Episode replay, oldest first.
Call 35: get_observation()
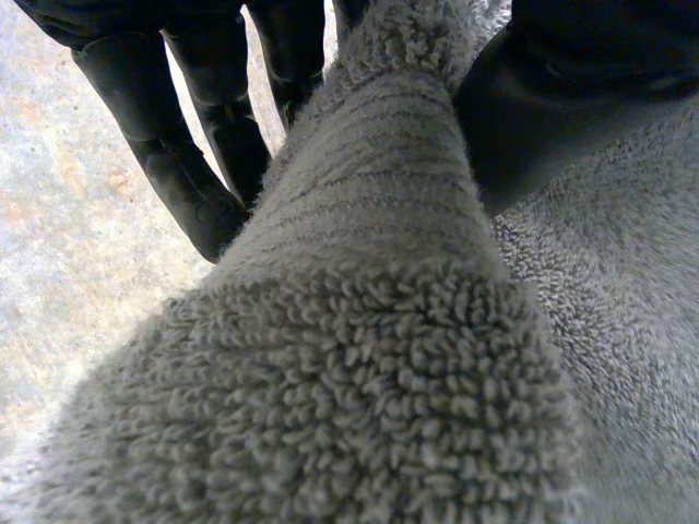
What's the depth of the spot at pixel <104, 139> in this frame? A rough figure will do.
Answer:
Roughly 62 cm
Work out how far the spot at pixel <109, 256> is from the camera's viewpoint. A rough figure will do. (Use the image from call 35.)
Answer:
Roughly 64 cm
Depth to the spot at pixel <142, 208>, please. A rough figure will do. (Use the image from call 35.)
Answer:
Roughly 65 cm
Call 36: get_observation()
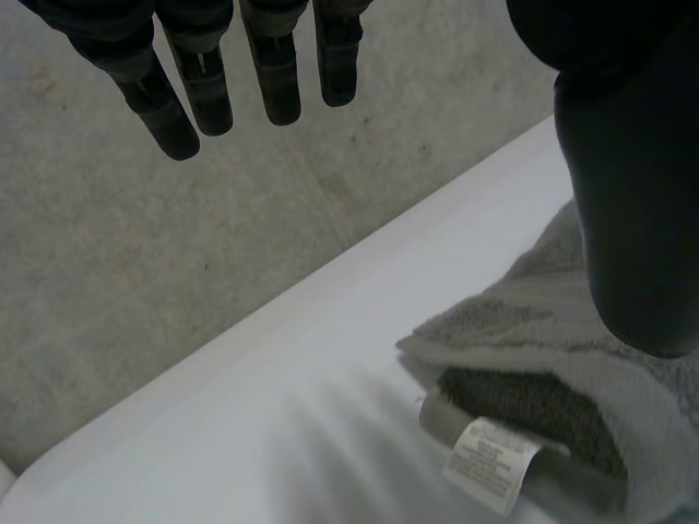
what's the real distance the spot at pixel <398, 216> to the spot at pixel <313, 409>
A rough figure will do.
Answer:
Roughly 47 cm
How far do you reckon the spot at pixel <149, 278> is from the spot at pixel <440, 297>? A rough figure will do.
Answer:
Roughly 43 cm
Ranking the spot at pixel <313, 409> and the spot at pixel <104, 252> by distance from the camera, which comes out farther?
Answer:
The spot at pixel <104, 252>
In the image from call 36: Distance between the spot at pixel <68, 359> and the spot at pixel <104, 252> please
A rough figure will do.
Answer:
Roughly 16 cm
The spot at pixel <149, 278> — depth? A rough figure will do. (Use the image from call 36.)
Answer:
Roughly 61 cm
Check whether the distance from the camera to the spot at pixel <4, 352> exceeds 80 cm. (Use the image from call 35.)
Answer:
No
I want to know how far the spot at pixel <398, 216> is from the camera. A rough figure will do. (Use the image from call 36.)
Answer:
Roughly 74 cm
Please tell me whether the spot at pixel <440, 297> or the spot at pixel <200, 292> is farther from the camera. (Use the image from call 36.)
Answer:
The spot at pixel <200, 292>
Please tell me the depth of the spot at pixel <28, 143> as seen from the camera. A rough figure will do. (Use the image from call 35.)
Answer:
Roughly 59 cm
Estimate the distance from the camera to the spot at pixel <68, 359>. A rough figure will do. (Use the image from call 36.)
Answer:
Roughly 59 cm
